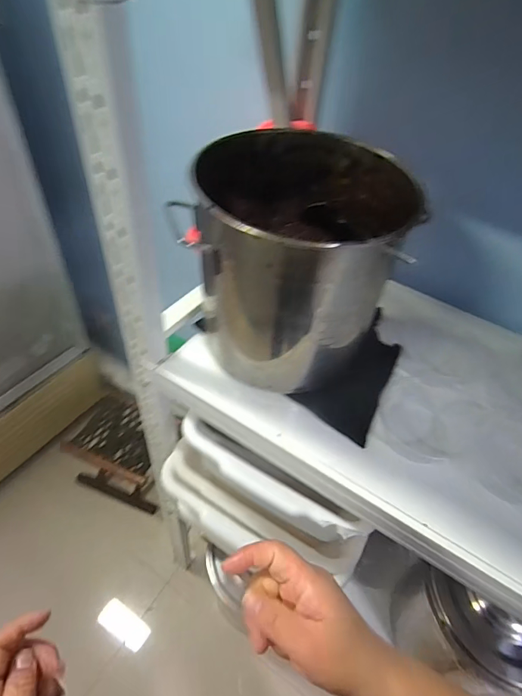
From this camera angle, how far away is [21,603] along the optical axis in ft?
4.929

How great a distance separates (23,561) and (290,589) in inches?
64.31

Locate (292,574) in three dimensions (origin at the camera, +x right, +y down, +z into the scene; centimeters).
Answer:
(2.3, 16.4, 29.7)

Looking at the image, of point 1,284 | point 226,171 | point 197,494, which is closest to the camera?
point 226,171

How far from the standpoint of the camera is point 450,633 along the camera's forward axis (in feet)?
1.932

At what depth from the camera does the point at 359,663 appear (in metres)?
0.277

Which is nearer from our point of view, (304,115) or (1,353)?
(304,115)

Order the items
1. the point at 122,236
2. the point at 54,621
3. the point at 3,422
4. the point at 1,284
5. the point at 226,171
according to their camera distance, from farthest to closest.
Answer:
1. the point at 54,621
2. the point at 3,422
3. the point at 1,284
4. the point at 226,171
5. the point at 122,236

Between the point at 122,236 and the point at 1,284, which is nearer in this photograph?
the point at 122,236

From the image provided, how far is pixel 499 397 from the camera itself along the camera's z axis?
56.4 centimetres

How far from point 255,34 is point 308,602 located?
59.7 cm

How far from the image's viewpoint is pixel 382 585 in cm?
94.7

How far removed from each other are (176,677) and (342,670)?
1.181 metres

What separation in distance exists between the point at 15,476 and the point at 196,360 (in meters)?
1.248

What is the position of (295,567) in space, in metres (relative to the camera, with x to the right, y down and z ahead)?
(0.025, 0.160, 0.300)

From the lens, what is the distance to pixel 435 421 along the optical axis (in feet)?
1.772

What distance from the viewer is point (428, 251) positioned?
701 mm

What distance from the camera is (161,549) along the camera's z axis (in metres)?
1.319

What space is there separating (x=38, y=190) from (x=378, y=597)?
1271 mm

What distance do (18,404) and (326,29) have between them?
129.4 cm

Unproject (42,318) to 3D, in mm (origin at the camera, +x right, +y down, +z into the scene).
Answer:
(-646, -87, 1216)

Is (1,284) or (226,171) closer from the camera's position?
(226,171)

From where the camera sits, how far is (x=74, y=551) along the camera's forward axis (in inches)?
62.34
